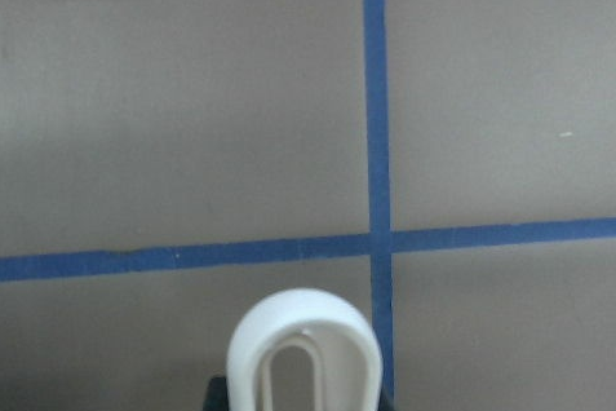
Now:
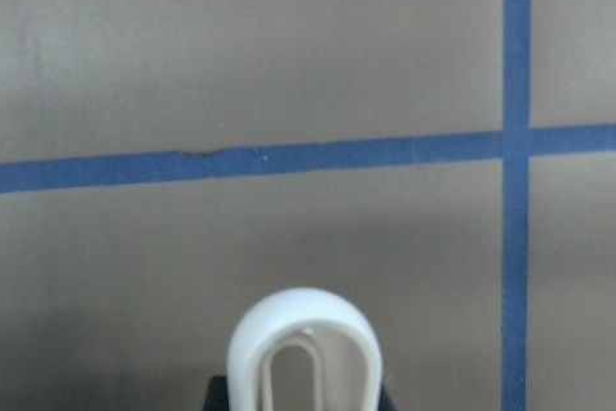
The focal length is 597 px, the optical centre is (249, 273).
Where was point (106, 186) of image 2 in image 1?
[42, 280]
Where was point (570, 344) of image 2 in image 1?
[428, 402]
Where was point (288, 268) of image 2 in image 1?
[197, 345]
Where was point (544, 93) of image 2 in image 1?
[401, 204]
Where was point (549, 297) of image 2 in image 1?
[410, 365]
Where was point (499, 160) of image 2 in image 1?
[367, 256]
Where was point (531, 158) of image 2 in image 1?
[393, 254]
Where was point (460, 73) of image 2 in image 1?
[334, 188]
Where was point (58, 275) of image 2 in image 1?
[0, 355]
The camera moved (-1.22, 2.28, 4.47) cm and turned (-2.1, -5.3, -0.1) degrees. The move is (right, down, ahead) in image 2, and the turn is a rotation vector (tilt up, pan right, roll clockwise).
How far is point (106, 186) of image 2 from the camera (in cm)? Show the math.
Same point in image 1: (42, 280)
Lens distortion: small
With the camera's turn undone = (42, 280) rotated by (2.1, 5.3, 0.1) degrees = (102, 258)
Shift in y = 258 - 186 = 72 px
Pixels from centre = 258 - 273 = -15 px
Depth = (focal length × move down - pixels from centre × move ahead) / shift = (597 × 2.28 - (-15) × 4.47) / 72 = (1361.16 - (-67.05)) / 72 = 1428.21 / 72 = 19.8 cm
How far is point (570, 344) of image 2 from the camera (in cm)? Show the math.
Same point in image 1: (428, 402)
Lens distortion: small
With the camera's turn undone = (428, 402) rotated by (2.1, 5.3, 0.1) degrees = (488, 383)
Shift in x = 488 - 570 = -82 px
Pixels from centre = 488 - 249 = 239 px
Depth = (focal length × move right - pixels from centre × move ahead) / shift = (597 × (-1.22) - 239 × 4.47) / (-82) = (-728.34 - 1068.33) / (-82) = -1796.67 / (-82) = 21.9 cm
